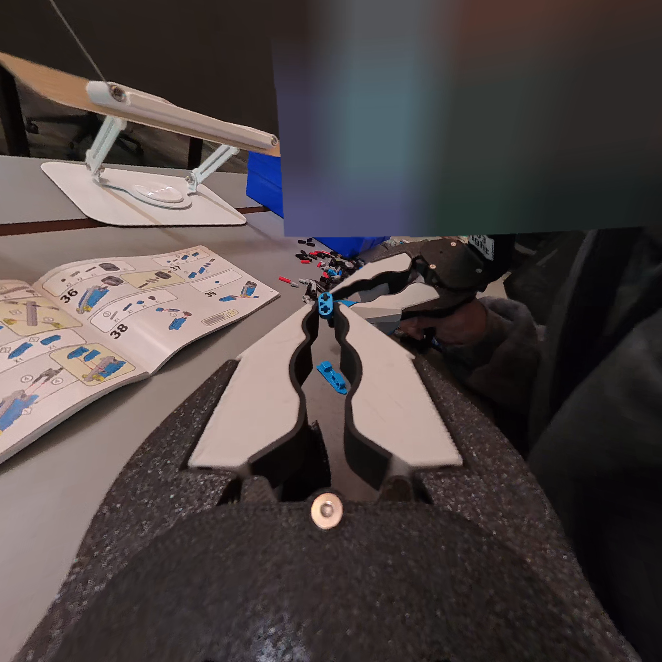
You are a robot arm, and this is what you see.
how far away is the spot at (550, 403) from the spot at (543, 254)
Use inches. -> Somewhere around 53.7 inches.
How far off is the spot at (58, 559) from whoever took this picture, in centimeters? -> The spot at (58, 559) sits about 12.7 centimeters away.
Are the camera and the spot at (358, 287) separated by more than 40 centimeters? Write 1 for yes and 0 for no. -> 0
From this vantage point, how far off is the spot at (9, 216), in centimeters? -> It's 27.2 centimeters away.
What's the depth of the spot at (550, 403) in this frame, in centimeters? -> Estimated at 25.1 centimeters.
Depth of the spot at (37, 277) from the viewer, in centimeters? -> Maybe 23.4 centimeters.
